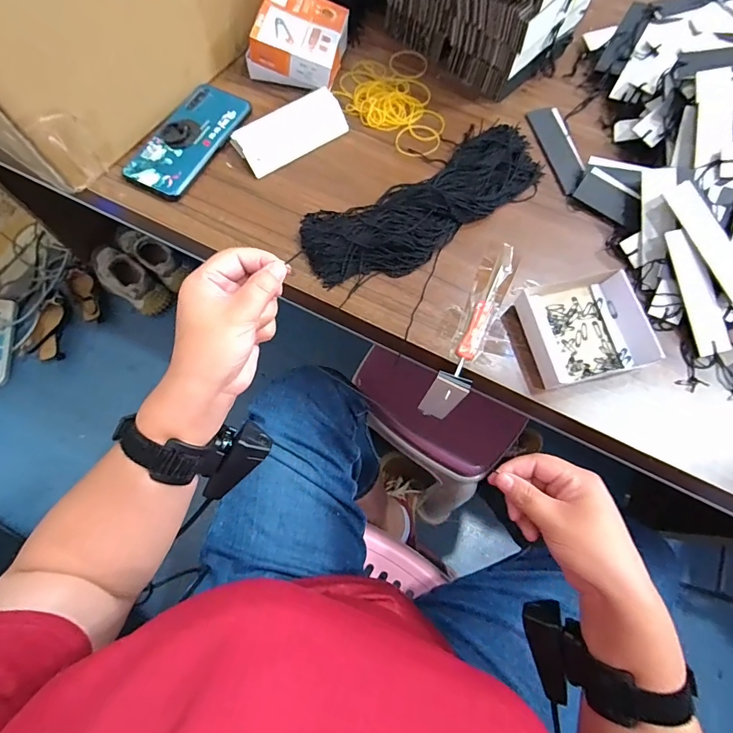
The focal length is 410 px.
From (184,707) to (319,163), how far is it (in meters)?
0.481

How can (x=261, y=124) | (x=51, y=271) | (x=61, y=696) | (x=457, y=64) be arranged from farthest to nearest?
(x=51, y=271) → (x=457, y=64) → (x=261, y=124) → (x=61, y=696)

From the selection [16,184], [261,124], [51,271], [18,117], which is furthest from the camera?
[51,271]

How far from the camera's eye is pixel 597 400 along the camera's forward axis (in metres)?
0.397

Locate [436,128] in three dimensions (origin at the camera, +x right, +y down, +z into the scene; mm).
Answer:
(84, -288, 494)

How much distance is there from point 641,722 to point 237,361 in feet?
1.231

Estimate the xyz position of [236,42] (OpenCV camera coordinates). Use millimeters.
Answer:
(-162, -403, 507)

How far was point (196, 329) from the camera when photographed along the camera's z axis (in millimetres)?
288

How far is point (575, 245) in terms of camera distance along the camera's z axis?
1.464 feet

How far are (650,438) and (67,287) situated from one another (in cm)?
146.6

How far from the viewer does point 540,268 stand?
43.4 cm

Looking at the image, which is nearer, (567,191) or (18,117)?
(18,117)

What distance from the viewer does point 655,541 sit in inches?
42.94

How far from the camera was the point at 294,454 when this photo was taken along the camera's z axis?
51.9 centimetres

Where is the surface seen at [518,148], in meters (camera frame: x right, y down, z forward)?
(0.170, -0.244, 0.458)

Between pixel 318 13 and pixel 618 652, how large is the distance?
709 millimetres

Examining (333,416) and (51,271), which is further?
(51,271)

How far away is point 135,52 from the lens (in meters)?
0.416

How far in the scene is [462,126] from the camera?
0.497 m

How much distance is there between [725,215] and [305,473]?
1.741ft

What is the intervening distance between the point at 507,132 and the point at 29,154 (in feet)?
1.630

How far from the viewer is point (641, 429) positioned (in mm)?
392

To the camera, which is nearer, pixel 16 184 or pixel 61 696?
pixel 61 696
